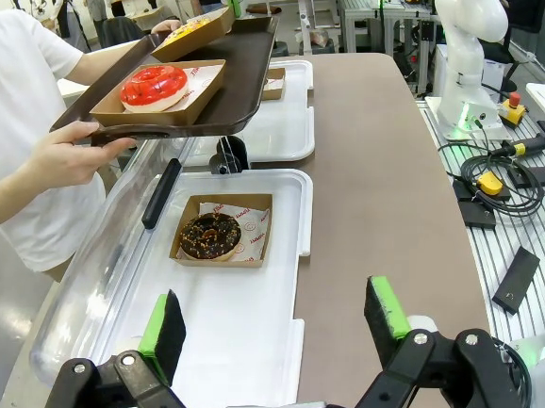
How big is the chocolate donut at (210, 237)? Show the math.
Real span ≈ 9.2 cm
Edges: (180, 236), (240, 236)
Span in the image = 240 − 180 = 60 px
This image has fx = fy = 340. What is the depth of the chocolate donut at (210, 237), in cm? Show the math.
Distance = focal length × real span / span in the image = 340 × 9.2 / 60 = 52.1 cm
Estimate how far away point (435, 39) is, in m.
2.118
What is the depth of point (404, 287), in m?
0.419
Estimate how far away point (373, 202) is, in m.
0.539
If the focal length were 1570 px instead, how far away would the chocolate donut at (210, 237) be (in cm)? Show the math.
Distance = focal length × real span / span in the image = 1570 × 9.2 / 60 = 240.7 cm
